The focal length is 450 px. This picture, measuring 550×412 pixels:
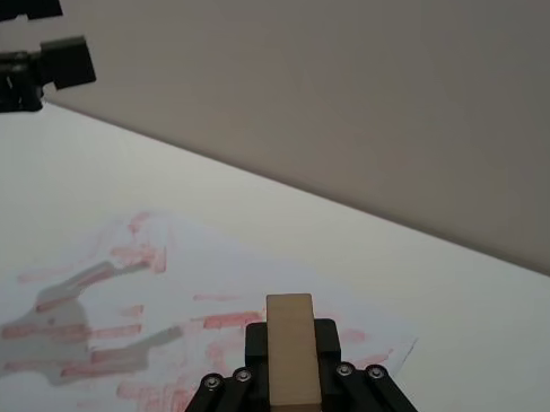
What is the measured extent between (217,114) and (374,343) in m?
0.334

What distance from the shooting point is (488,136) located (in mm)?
366

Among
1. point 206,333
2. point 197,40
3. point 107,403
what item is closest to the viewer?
point 107,403

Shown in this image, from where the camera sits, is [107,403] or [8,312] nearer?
[107,403]

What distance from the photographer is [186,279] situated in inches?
13.92

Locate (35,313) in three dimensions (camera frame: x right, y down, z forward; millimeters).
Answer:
(-175, 79, 323)

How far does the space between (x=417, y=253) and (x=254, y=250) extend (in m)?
0.141

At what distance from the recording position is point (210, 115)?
21.01 inches

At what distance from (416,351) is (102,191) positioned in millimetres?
352

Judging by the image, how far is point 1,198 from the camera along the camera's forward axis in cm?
46.1

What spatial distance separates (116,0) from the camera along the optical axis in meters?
0.553

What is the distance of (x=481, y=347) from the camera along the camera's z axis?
295 millimetres

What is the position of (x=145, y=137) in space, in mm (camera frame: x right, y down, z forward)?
(-175, -93, 604)

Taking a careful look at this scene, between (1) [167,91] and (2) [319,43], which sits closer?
(2) [319,43]

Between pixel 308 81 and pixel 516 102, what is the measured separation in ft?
0.620

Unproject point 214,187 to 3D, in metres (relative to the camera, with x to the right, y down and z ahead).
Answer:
(-0.066, -0.019, 0.482)

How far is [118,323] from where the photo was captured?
31.3cm

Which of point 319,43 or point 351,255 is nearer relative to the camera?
point 351,255

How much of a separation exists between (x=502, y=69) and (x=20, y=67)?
327mm

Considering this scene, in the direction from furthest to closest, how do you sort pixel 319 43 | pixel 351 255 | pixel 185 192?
1. pixel 185 192
2. pixel 319 43
3. pixel 351 255

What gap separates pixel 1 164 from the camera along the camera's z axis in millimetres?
527

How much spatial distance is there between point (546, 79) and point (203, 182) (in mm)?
334

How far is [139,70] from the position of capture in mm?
575
